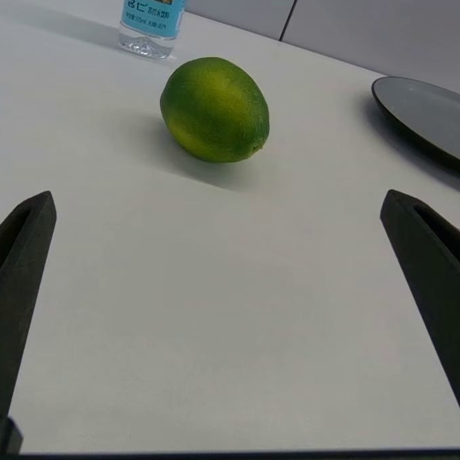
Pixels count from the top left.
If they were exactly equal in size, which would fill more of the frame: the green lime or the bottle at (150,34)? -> the green lime
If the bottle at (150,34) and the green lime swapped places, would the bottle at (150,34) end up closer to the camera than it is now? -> yes
